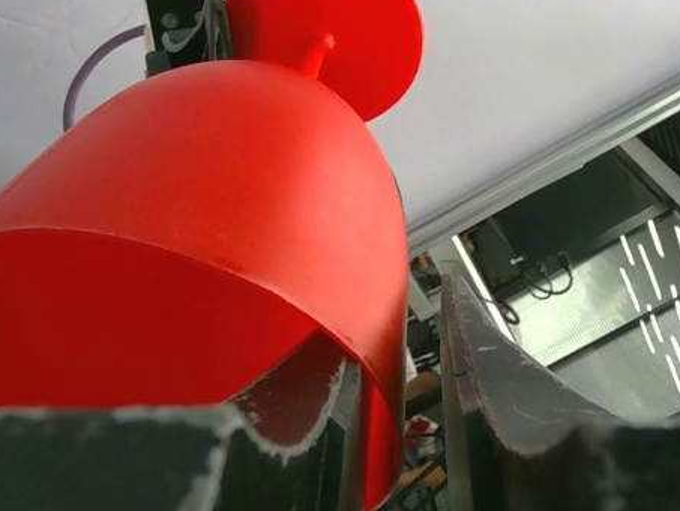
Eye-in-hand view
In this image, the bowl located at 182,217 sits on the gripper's left.
